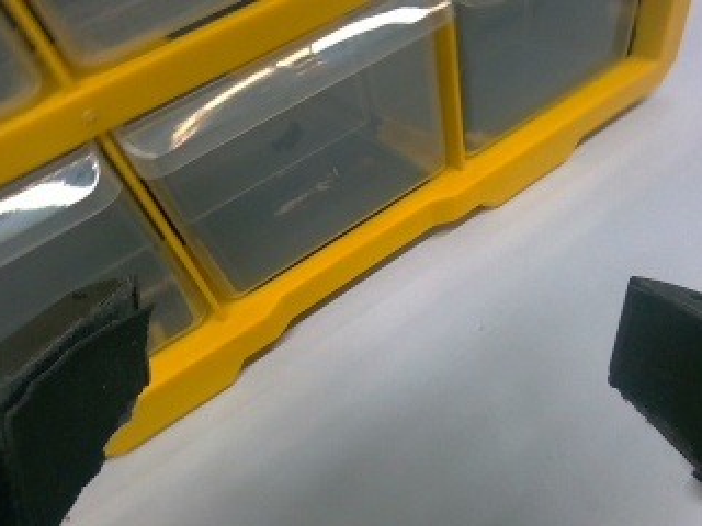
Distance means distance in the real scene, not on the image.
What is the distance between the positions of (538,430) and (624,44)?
197mm

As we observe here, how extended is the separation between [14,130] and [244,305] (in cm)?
9.8

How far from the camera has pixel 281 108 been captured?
0.464 feet

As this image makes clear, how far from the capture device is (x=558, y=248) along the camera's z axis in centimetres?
20.2

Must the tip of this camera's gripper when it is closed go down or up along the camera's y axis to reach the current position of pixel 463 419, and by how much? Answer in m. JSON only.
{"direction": "down", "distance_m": 0.045}

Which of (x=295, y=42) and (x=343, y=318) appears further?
(x=343, y=318)

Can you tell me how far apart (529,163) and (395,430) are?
13.6 cm

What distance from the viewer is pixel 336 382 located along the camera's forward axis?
0.597ft

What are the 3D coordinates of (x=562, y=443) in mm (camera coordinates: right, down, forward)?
(66, 56, 149)

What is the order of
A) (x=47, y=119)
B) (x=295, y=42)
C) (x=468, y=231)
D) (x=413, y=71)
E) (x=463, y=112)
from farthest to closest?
(x=468, y=231), (x=463, y=112), (x=413, y=71), (x=295, y=42), (x=47, y=119)

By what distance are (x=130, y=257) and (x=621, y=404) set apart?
0.542 ft

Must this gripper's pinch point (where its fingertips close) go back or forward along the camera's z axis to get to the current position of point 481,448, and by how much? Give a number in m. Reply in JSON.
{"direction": "forward", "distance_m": 0.040}

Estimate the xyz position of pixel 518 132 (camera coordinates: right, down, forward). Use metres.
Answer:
(0.077, -0.060, 0.222)

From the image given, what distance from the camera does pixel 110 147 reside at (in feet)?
0.420

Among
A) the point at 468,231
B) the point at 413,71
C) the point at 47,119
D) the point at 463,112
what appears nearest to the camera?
the point at 47,119

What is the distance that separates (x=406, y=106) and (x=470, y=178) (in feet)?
0.152

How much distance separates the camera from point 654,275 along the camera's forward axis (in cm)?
18.2

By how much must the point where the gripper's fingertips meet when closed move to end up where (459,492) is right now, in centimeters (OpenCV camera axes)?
(2.7, 6.3, 3.3)

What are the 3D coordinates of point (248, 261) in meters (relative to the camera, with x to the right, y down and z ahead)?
(-0.040, 0.000, 0.183)

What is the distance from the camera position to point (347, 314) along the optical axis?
0.203 m

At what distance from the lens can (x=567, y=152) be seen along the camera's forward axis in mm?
234

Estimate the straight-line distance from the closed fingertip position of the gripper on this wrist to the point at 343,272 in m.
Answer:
0.087

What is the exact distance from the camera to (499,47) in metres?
0.193

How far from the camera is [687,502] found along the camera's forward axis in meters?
0.132

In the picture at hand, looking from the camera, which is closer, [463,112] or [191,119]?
[191,119]

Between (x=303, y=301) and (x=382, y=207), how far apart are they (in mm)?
53
